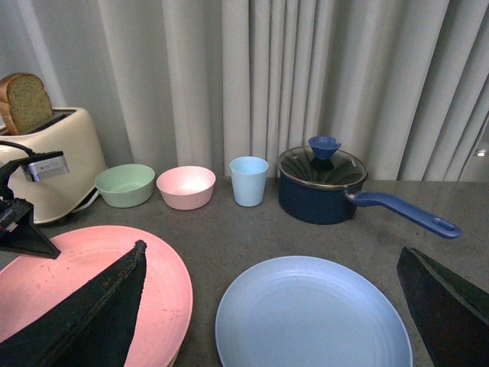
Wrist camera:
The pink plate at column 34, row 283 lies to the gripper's left.
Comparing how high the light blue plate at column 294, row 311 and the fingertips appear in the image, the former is lower.
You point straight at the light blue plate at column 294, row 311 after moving 5.7 cm right and 27.0 cm down.
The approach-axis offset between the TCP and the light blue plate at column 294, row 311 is 18.7 cm.
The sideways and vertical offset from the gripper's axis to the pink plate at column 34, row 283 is 27.9 cm left and 23.1 cm down.
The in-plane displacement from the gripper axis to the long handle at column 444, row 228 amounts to 26.6 cm right and 18.8 cm down.
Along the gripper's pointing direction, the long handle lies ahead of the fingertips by 25.6 cm.
